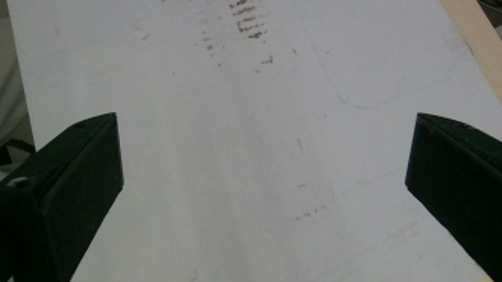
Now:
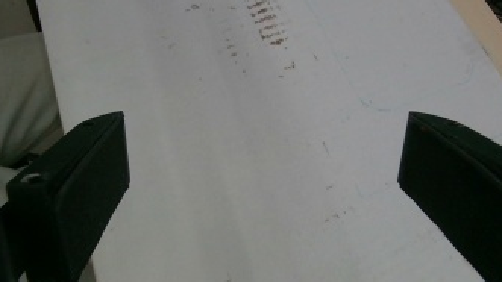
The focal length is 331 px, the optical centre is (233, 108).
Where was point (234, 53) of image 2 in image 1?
[210, 46]
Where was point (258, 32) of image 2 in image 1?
[236, 24]
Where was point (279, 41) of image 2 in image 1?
[258, 34]
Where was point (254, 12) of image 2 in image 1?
[232, 4]
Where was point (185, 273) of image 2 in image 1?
[152, 270]
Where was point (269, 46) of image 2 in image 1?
[247, 39]
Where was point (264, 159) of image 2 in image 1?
[237, 156]
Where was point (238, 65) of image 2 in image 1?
[215, 59]
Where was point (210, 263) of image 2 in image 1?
[177, 260]
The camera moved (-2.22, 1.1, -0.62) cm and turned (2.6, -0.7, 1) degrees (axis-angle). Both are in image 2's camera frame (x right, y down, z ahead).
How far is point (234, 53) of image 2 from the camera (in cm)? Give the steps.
Match in image 1: (210, 46)
Lens distortion: small
Corrected for the turn = (210, 46) rotated by (-2.6, 0.7, -1) degrees = (213, 62)
Parallax in x = 213 − 234 = -21 px
Pixels from centre = 213 − 233 = -20 px
Depth = (focal length × move right − pixels from centre × move ahead) / parallax = (331 × (-2.22) − (-20) × (-0.62)) / (-21) = (-734.82 − 12.4) / (-21) = -747.22 / (-21) = 35.6 cm
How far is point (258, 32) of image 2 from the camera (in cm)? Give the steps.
Match in image 1: (236, 24)
Lens distortion: small
Corrected for the turn = (236, 24) rotated by (-2.6, 0.7, -1) degrees = (239, 40)
Parallax in x = 239 − 258 = -19 px
Pixels from centre = 239 − 233 = 6 px
Depth = (focal length × move right − pixels from centre × move ahead) / parallax = (331 × (-2.22) − 6 × (-0.62)) / (-19) = (-734.82 − (-3.72)) / (-19) = -731.1 / (-19) = 38.5 cm
